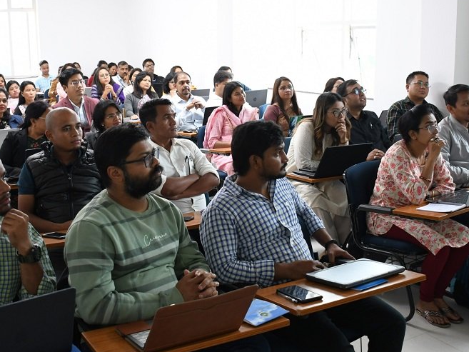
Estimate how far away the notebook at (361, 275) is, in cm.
221.3
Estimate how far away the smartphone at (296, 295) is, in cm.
205.3
